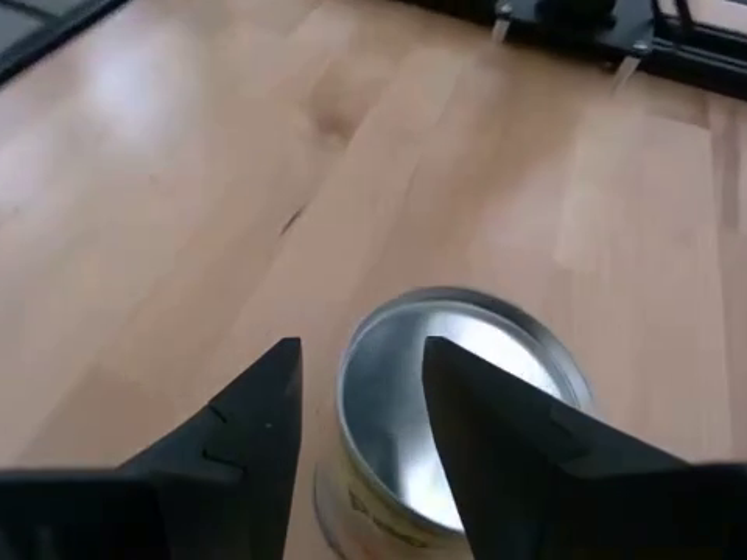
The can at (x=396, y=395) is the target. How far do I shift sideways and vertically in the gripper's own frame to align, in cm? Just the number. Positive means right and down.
0.9, 2.0
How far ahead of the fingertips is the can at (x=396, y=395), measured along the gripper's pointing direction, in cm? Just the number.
1.8
